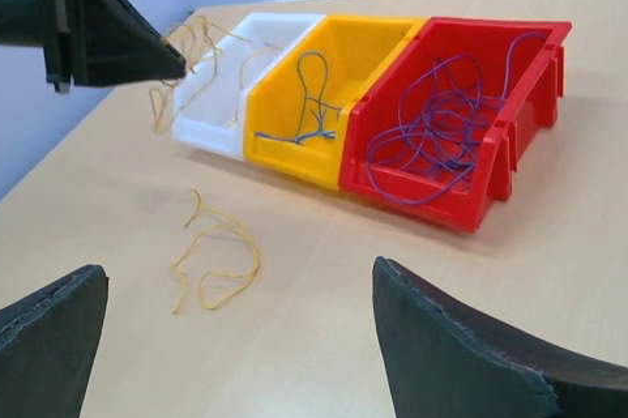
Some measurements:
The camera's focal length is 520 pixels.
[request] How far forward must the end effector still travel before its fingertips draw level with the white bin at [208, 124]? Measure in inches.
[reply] 13.6 inches.
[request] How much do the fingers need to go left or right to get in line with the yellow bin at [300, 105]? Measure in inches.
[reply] Right 2.1 inches.
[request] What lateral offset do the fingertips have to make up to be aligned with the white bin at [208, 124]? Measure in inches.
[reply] Left 1.7 inches.
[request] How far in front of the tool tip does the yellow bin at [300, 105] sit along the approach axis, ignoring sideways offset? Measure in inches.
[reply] 13.7 inches.
